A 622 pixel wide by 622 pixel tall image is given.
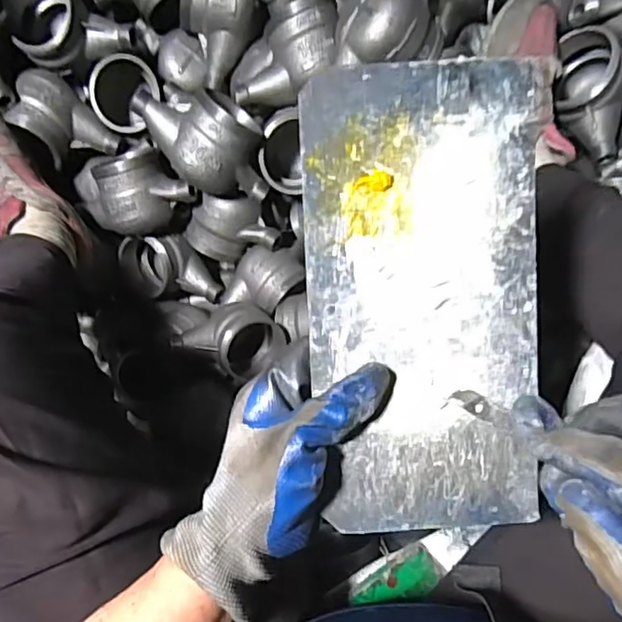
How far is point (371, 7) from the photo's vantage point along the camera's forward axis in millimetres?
563

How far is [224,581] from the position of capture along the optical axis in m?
0.253

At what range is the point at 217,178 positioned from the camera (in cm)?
60.4

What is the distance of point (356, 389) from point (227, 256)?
448 millimetres

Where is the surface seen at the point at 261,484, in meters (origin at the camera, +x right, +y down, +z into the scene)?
(-0.025, 0.085, 0.253)

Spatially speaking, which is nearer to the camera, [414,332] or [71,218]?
[414,332]

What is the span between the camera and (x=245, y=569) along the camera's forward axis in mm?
262

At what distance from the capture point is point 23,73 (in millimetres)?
622

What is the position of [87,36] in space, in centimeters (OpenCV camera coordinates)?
(-24.3, -28.2, 63.6)

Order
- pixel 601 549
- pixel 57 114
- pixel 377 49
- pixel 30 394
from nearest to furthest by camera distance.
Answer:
pixel 601 549
pixel 30 394
pixel 377 49
pixel 57 114

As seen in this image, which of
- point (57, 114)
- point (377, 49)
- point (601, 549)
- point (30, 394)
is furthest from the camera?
point (57, 114)

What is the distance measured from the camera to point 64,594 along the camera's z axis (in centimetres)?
27.1

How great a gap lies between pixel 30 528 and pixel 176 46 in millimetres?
595

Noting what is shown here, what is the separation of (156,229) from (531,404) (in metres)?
0.488

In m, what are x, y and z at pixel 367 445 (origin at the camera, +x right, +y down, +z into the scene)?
(0.029, 0.074, 0.291)

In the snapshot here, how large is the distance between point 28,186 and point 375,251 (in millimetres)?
439

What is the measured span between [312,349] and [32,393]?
0.152 metres

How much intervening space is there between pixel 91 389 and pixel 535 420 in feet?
0.838

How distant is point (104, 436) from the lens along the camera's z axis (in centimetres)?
30.1

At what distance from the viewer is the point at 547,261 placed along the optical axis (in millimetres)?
559

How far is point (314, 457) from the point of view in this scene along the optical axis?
0.865 ft

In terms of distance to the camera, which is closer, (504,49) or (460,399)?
(460,399)

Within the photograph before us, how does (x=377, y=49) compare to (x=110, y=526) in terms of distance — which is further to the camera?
(x=377, y=49)
